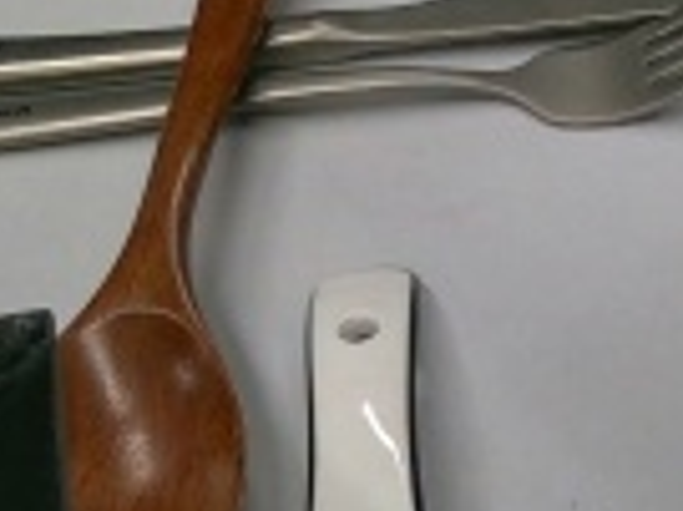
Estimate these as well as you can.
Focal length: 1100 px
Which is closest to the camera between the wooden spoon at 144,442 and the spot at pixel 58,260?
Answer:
Of the wooden spoon at 144,442 and the spot at pixel 58,260, the lower depth value goes to the wooden spoon at 144,442.
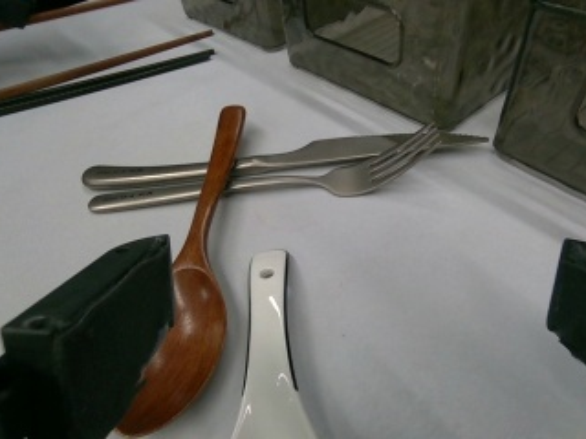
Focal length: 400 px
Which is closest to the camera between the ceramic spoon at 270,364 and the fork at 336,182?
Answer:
Of the ceramic spoon at 270,364 and the fork at 336,182, the lower depth value goes to the ceramic spoon.
